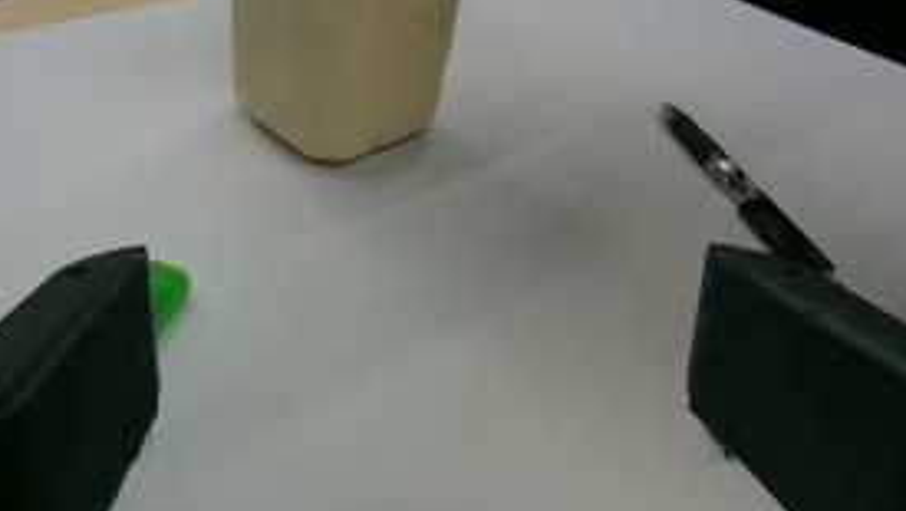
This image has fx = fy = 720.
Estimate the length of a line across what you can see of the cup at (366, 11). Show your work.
Actual span ≈ 9.9 cm
Endpoints: (232, 11), (456, 11)
Span in the image = 456 - 232 = 224 px
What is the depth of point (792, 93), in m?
0.457
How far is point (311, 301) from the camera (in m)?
0.272
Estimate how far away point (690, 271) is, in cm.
31.0
